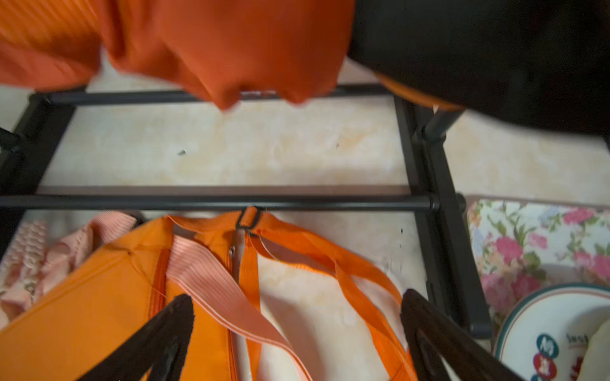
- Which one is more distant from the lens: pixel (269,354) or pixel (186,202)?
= pixel (186,202)
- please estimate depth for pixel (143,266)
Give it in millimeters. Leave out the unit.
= 216
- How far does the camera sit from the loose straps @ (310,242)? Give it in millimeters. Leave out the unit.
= 233
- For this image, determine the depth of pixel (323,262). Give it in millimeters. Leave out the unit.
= 239
